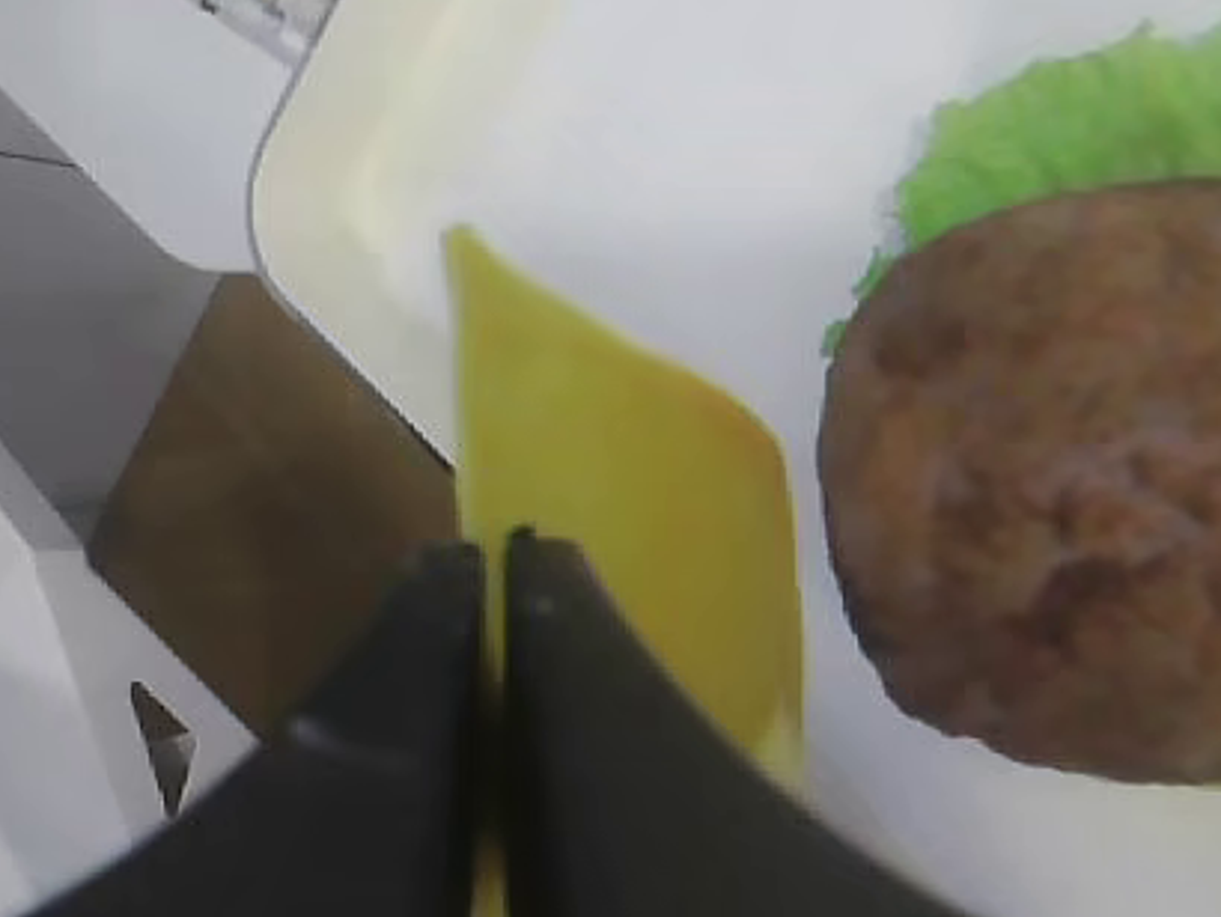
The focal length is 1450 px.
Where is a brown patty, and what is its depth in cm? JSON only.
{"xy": [1133, 427], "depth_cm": 21.4}
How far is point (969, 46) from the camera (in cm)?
27.0
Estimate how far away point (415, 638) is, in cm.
9.8
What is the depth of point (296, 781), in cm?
7.9
